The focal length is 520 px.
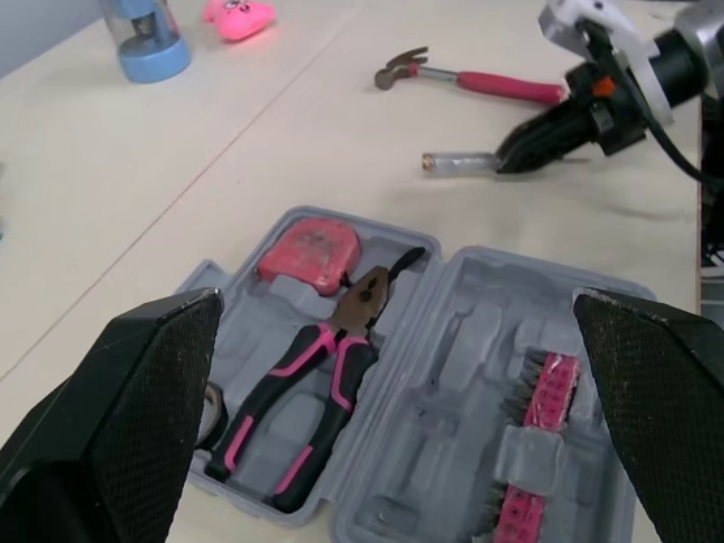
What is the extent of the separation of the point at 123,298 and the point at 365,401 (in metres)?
0.201

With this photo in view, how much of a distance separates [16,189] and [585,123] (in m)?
0.490

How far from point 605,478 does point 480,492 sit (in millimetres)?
60

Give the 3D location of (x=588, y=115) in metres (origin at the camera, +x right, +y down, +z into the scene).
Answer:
(0.155, -0.106, 0.351)

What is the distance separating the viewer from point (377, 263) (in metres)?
0.350

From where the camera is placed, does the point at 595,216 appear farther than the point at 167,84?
No

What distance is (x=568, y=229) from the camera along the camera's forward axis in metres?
0.366

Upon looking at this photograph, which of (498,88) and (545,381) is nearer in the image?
(545,381)

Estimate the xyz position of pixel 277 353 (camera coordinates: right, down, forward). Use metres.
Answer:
(-0.050, 0.048, 0.306)

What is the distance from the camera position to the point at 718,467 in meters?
0.064

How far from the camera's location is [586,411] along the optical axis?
26.0 centimetres

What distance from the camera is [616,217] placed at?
1.214 feet

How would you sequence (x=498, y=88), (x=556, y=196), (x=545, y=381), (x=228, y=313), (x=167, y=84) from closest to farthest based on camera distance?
1. (x=545, y=381)
2. (x=228, y=313)
3. (x=556, y=196)
4. (x=498, y=88)
5. (x=167, y=84)

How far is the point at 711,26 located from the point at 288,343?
31.9 centimetres

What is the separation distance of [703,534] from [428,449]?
7.97 inches

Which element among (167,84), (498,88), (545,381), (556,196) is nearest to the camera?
(545,381)

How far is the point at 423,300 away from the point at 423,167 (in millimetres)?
148

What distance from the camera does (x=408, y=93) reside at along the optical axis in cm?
51.3

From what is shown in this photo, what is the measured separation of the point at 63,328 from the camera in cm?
34.9

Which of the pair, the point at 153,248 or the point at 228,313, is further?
the point at 153,248

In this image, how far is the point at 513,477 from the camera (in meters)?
0.240

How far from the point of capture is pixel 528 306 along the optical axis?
12.33 inches

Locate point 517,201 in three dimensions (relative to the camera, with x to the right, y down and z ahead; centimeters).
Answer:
(11.7, -5.3, 38.9)
